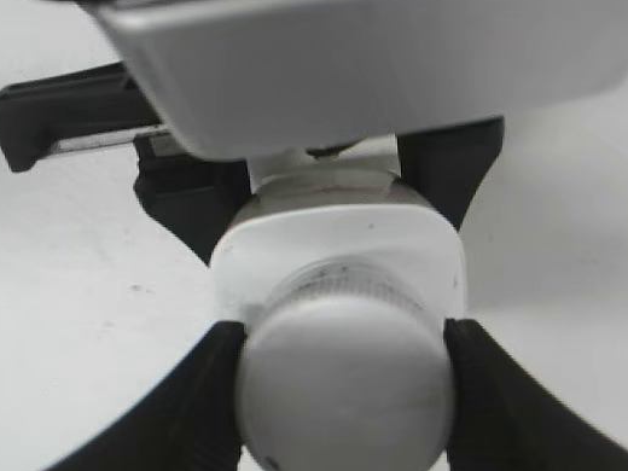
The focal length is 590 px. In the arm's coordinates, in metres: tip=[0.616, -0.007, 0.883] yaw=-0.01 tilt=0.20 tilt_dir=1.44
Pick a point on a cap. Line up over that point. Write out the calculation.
Cap: at (346, 410)
Where the gripper would land: (346, 364)
Gap right in the picture ≈ -0.001 m
Gap up in the picture ≈ 0.003 m
Picture right, in the arm's axes = (cos(yaw), sin(yaw)) = (cos(-0.01), sin(-0.01)) = (1.000, -0.010)
Picture up, in the arm's axes = (-sin(yaw), cos(yaw)) = (0.010, 1.000)
Move = gap right × picture right + gap up × picture up = -0.001 × (1.000, -0.010) + 0.003 × (0.010, 1.000) = (-0.001, 0.003) m
Goal = tip + move = (0.616, -0.007) + (-0.001, 0.003) = (0.615, -0.004) m
Distance to move = √((-0.001)² + 0.003²) = 0.003 m
Lined up before moving (within 0.02 m)? 0.003 < 0.02, so yes
